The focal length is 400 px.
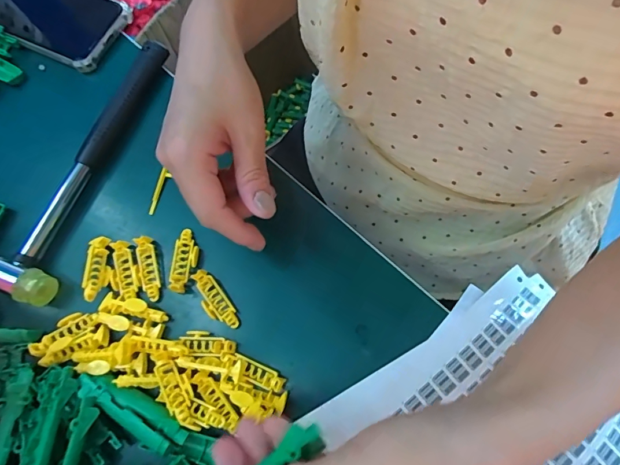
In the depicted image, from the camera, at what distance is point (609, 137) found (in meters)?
0.182

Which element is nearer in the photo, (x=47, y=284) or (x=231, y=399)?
(x=231, y=399)

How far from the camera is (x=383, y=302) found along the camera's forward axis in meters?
0.302

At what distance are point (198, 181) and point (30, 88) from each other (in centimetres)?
25.9

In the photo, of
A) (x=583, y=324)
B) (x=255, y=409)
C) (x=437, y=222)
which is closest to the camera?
(x=583, y=324)

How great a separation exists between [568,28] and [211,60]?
0.602 feet

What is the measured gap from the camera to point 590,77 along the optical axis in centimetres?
15.4

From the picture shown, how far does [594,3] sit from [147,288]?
0.307 meters

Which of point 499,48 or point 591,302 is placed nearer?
point 499,48

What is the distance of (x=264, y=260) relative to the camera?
0.326m

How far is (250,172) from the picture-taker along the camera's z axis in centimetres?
25.0

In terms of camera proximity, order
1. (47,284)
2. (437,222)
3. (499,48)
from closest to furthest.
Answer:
1. (499,48)
2. (47,284)
3. (437,222)

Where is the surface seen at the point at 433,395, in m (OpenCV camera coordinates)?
(0.086, 0.112, 0.272)

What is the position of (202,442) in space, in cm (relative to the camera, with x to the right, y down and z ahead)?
(-7.2, 14.1, 27.3)

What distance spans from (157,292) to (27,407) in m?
0.105

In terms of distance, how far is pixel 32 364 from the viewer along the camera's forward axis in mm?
297

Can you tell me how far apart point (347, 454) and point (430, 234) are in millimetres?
237

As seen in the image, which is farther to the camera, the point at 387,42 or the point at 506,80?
the point at 387,42

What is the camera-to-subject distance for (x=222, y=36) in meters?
0.243

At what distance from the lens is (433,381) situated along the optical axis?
27.5 cm

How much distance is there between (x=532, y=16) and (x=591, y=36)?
23 mm

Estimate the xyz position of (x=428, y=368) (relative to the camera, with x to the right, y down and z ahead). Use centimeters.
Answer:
(8.4, 9.6, 27.8)

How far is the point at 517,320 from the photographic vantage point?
0.291 m
